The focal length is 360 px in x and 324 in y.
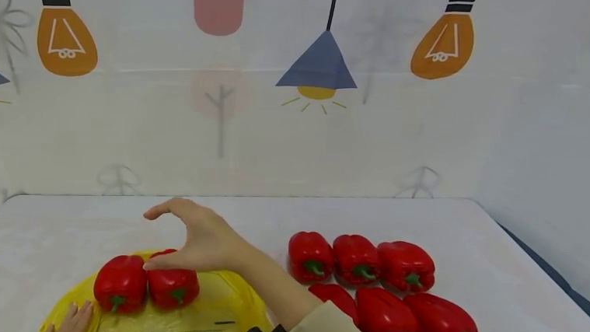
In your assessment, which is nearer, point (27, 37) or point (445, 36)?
point (27, 37)

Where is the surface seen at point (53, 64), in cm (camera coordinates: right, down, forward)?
(-39.1, -18.3, 50.4)

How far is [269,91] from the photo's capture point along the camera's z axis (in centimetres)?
62.4

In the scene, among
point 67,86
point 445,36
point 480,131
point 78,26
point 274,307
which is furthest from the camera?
point 480,131

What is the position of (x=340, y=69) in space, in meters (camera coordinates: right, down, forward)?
(0.075, -0.181, 0.617)

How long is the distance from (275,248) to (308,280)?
0.100m

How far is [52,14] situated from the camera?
0.460 meters

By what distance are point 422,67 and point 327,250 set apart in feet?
1.241

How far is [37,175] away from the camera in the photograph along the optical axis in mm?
633

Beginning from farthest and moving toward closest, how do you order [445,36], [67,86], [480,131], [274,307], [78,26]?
[480,131]
[445,36]
[67,86]
[78,26]
[274,307]

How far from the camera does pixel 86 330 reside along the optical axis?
0.444 meters

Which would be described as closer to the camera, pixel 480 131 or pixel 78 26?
pixel 78 26

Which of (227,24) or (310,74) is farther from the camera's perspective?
(310,74)

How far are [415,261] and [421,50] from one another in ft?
1.231

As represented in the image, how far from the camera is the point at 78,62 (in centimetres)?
51.0

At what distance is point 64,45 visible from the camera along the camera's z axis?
48.6 cm

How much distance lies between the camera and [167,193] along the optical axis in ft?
2.395

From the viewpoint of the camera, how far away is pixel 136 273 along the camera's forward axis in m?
0.498

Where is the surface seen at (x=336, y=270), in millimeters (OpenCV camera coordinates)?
(63, 186, 622)

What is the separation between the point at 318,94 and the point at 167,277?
1.355ft

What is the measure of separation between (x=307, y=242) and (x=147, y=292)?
0.873ft

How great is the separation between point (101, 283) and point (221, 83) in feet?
1.287

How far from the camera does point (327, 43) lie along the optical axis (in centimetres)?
58.6
